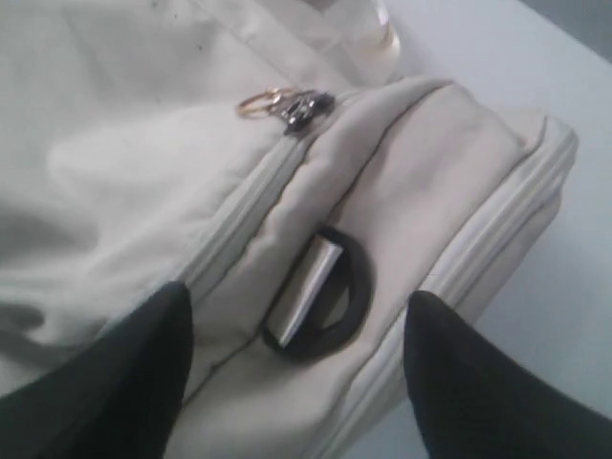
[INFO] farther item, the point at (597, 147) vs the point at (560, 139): The point at (597, 147)
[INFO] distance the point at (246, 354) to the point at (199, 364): 1.6 centimetres
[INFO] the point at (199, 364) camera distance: 15.2 centimetres
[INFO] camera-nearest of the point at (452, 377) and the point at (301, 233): The point at (452, 377)
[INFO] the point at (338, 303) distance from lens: 15.6 centimetres
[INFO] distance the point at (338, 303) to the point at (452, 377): 6.6 centimetres
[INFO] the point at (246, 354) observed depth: 15.9 centimetres
